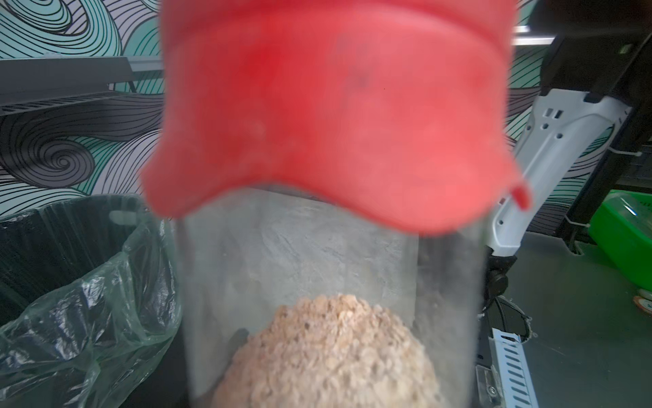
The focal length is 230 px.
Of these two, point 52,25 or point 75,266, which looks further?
point 52,25

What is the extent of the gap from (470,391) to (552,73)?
39.4 centimetres

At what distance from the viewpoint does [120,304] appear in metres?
0.178

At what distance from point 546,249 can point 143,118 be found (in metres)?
1.051

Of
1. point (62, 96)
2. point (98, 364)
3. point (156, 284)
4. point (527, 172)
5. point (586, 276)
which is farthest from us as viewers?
point (586, 276)

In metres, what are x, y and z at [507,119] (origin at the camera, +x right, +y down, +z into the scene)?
(0.434, -0.195, 0.534)

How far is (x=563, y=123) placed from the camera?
26.0 centimetres

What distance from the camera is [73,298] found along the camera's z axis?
0.162m

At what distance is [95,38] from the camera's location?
48.6 cm

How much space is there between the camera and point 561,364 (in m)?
0.342

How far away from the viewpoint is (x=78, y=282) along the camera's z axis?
0.168m

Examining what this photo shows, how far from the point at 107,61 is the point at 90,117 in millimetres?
187

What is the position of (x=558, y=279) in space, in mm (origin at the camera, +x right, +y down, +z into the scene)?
(487, 136, 469)

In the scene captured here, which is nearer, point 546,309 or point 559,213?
point 546,309

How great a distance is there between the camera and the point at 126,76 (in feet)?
1.394

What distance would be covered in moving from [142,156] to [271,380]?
2.428 feet

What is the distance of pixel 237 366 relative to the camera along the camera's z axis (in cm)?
7.8

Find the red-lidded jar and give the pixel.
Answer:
(328,269)
